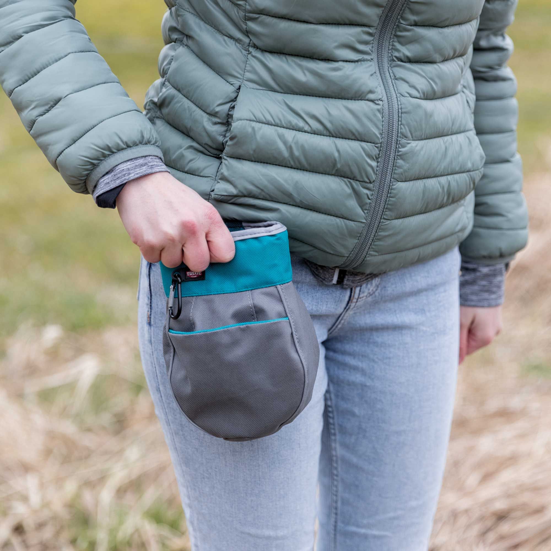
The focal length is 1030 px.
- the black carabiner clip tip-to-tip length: 3.8 centimeters
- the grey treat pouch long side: 17.3 centimeters
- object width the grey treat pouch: 12.1 centimeters
